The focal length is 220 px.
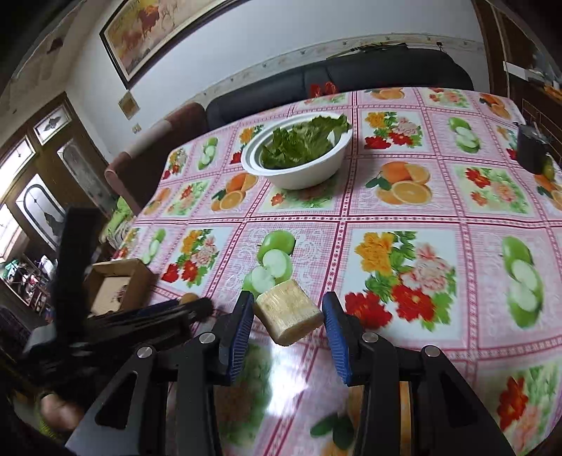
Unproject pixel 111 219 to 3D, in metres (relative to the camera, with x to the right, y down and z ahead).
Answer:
(-1.968, -0.251, 1.838)

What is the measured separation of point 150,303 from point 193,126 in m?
1.67

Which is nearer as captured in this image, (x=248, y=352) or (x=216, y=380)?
(x=216, y=380)

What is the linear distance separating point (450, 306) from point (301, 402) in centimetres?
13.1

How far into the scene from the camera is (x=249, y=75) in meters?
1.26

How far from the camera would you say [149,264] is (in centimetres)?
30.1

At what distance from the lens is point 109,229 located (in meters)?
1.73

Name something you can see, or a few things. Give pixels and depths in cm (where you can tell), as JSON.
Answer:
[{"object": "pale yellow fruit chunk", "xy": [288, 315], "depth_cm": 10.5}, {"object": "dark cup", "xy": [531, 150]}]

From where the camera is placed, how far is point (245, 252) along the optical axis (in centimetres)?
23.7

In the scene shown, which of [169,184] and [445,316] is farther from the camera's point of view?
[169,184]

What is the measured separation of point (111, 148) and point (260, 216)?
343.9 centimetres

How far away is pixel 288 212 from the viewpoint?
25.1 cm

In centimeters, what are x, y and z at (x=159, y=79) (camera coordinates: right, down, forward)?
(-119.6, -152.6, 132.4)

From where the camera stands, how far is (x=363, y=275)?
0.17m

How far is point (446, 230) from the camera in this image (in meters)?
0.16

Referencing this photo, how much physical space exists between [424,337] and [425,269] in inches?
2.22

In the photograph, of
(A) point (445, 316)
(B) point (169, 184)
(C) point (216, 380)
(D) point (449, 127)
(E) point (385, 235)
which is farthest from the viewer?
(B) point (169, 184)

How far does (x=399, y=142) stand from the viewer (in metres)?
0.26
